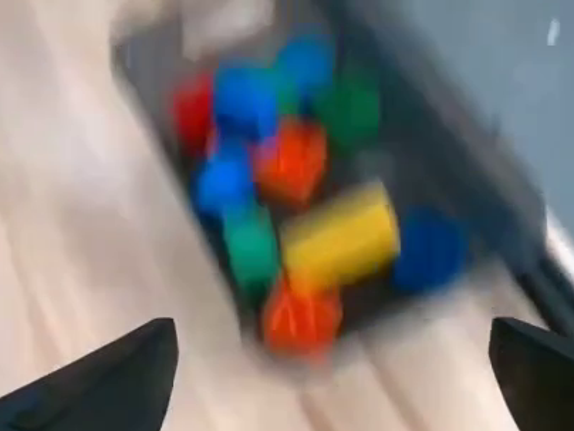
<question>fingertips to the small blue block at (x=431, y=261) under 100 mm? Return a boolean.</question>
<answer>false</answer>
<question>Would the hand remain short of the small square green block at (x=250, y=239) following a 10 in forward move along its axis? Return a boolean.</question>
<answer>false</answer>
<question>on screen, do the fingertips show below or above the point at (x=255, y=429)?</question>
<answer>above</answer>
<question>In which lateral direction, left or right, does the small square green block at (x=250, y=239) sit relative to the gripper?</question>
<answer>left</answer>
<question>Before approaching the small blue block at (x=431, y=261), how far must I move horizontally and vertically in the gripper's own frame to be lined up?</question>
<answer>right: 59 mm and down: 31 mm</answer>
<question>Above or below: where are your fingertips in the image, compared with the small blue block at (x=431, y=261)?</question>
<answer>below</answer>
